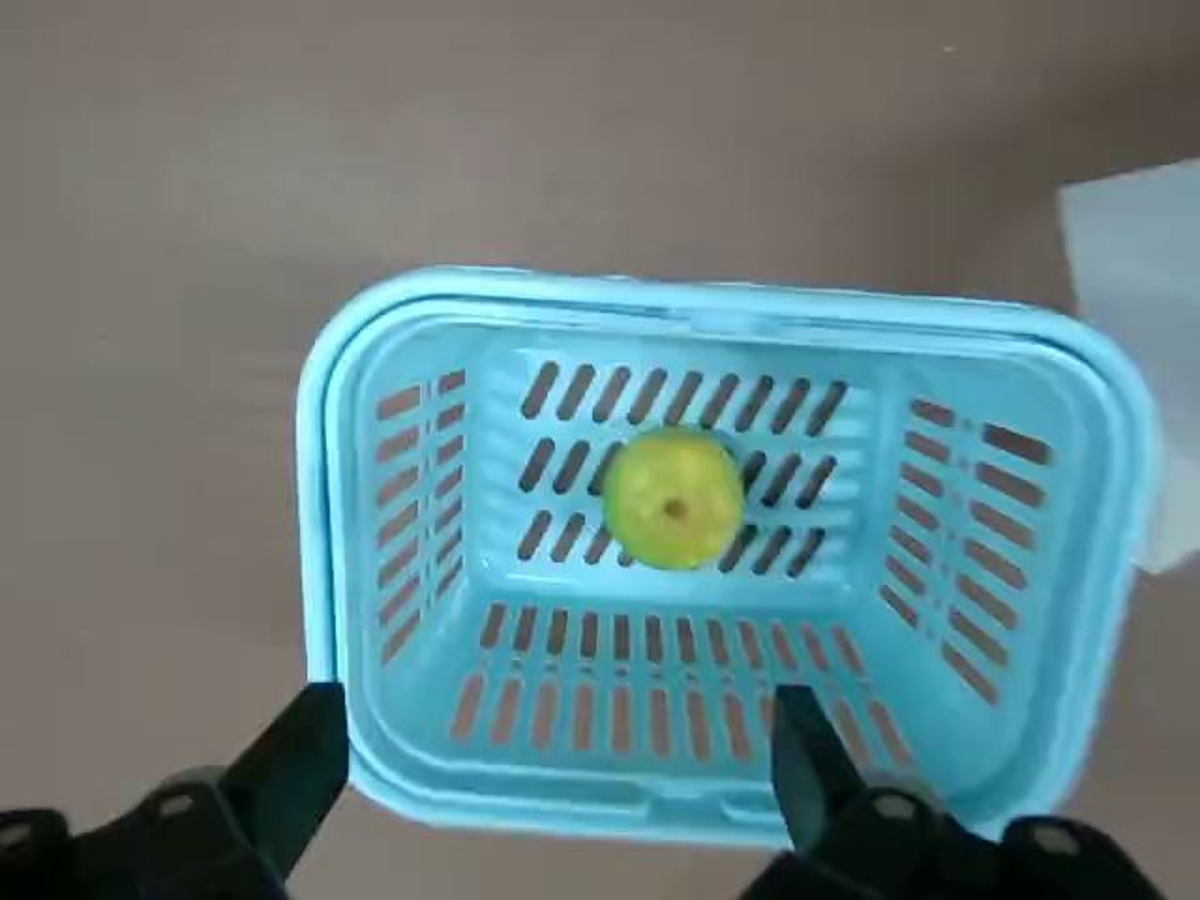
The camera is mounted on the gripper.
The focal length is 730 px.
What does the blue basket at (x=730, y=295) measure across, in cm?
Close to 32.3cm.

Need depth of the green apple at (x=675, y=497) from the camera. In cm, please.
It's 39.1cm away.

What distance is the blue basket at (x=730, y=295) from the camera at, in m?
It's about 0.263m away.

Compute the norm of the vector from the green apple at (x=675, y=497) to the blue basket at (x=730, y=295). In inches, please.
Around 5.9in, point to point.

